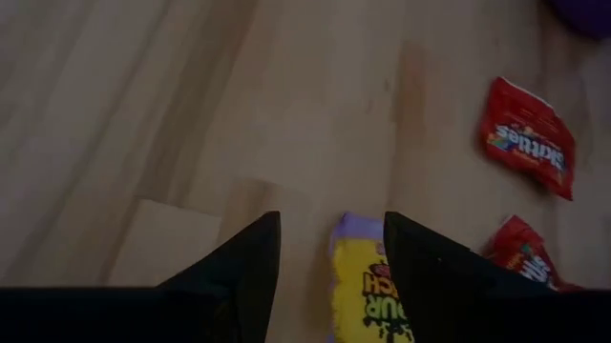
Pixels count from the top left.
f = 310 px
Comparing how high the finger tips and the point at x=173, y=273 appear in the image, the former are higher.
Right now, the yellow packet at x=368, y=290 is 62mm from the gripper tips.
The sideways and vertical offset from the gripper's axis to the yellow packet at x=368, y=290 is 20mm right and 51mm down.
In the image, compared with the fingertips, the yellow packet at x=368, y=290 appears lower.
